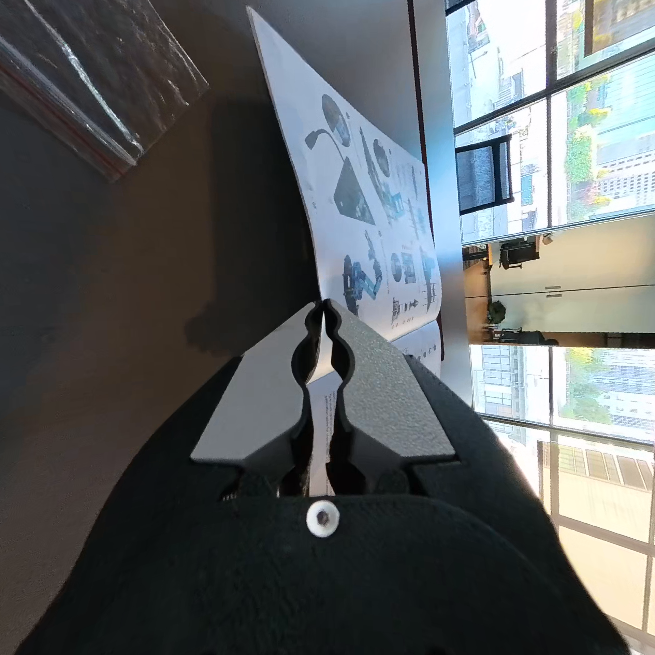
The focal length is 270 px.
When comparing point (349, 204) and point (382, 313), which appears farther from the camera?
point (382, 313)

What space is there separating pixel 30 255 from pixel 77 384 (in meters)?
0.04

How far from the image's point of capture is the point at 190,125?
0.13 m

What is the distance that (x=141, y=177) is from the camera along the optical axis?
11.1 centimetres

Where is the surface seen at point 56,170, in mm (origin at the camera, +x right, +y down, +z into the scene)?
(-91, -52, 92)

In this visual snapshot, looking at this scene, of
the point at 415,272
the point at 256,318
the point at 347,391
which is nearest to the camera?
the point at 347,391

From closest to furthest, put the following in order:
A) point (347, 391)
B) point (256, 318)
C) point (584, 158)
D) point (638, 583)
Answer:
point (347, 391) < point (256, 318) < point (584, 158) < point (638, 583)

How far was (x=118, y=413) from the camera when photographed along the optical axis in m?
0.10

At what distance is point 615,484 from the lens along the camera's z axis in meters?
2.88

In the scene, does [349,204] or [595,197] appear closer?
[349,204]

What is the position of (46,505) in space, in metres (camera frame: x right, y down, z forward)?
(-0.091, 0.058, 0.089)

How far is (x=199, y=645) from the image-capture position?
0.123 ft

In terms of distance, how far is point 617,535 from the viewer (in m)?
2.97

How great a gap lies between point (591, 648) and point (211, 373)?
5.29 inches

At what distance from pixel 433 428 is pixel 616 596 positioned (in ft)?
17.45

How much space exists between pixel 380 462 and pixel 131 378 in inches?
3.91

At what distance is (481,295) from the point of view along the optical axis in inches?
114.17

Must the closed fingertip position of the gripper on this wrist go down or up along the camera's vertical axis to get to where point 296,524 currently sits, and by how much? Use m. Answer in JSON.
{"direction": "down", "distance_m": 0.049}

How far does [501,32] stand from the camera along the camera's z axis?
253.6cm

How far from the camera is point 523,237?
2651mm

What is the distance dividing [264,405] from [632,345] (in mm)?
3574

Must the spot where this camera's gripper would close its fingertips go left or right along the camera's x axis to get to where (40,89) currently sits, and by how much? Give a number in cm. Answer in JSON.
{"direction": "left", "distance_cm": 9.1}

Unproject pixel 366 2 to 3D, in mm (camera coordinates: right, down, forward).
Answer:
(36, -298, 252)

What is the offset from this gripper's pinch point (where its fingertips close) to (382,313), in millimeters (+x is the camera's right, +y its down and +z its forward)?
(46, 2, 67)

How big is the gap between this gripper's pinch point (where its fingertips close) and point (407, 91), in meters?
0.33

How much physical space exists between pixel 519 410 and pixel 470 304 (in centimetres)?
154.7

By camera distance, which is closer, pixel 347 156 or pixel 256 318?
pixel 256 318
